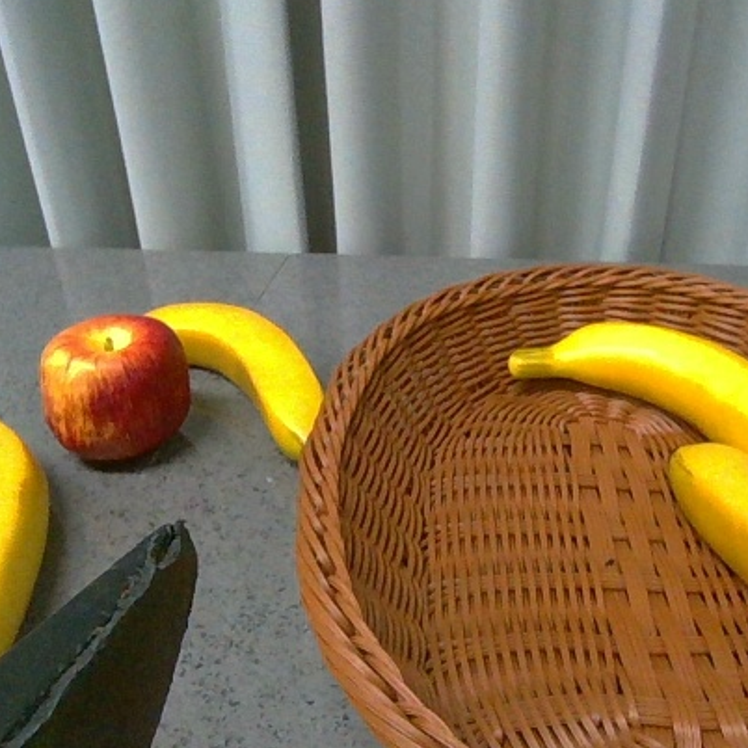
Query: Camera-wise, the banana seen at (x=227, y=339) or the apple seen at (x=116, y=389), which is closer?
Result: the apple
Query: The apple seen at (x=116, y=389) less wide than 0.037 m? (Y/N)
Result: N
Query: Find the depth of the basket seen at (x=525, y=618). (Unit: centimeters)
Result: approx. 27.7 cm
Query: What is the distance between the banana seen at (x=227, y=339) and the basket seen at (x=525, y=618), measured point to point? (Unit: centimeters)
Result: approx. 23.5 cm
